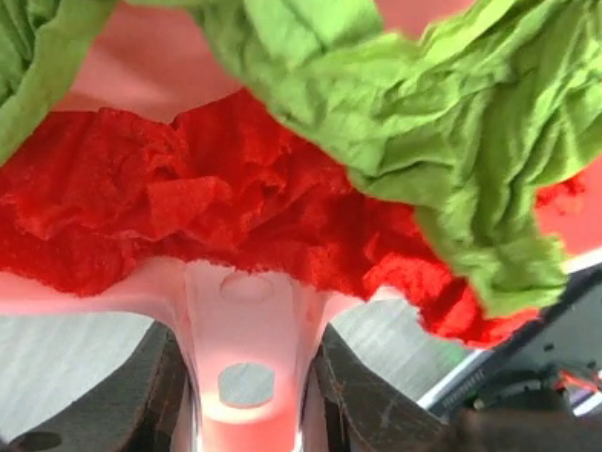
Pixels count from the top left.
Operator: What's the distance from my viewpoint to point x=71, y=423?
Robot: 7.7 centimeters
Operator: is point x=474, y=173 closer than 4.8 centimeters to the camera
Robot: no
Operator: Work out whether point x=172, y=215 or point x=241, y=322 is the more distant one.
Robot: point x=241, y=322
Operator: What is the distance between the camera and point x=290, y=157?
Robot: 9.1 centimeters
